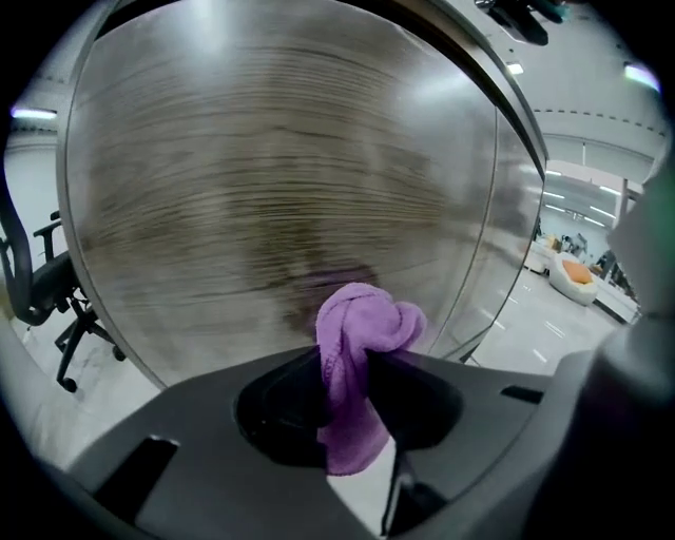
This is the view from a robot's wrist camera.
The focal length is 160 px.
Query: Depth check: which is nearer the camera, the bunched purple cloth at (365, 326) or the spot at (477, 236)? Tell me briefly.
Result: The bunched purple cloth at (365, 326) is the nearer one.
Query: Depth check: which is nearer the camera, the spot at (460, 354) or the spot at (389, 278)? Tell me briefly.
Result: The spot at (389, 278) is the nearer one.
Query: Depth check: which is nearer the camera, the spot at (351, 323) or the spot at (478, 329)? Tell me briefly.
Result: The spot at (351, 323) is the nearer one.
